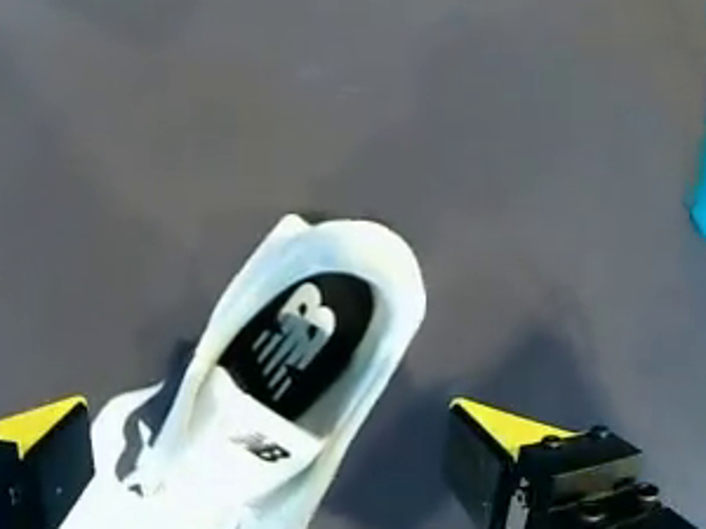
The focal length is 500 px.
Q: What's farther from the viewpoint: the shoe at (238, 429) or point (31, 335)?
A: point (31, 335)
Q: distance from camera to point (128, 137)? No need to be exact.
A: 0.27 metres
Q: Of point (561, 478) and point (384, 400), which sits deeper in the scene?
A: point (384, 400)
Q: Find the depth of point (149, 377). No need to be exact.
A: 0.27 metres
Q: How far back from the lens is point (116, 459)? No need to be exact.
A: 0.23 metres
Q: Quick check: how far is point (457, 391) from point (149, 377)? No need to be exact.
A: 0.19 metres
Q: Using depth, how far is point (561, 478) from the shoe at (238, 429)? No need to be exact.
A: 0.15 metres
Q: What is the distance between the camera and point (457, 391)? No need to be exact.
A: 0.31 metres
